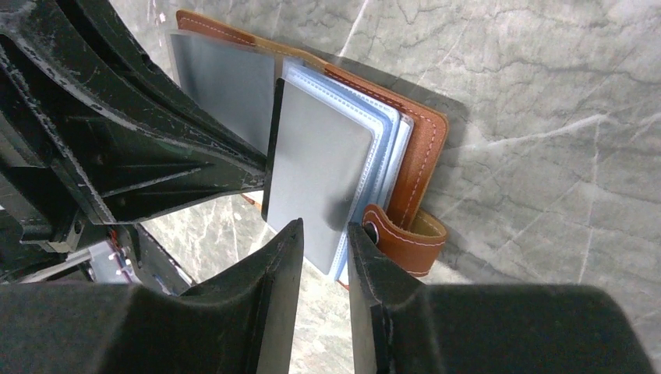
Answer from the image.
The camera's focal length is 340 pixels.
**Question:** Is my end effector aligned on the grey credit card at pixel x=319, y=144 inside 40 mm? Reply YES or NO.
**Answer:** YES

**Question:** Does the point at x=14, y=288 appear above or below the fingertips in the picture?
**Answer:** below

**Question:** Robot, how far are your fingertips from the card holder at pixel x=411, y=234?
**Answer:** 40 mm

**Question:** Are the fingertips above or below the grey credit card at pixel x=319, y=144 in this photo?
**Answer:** below

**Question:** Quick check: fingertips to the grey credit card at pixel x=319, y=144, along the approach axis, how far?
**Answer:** 25 mm

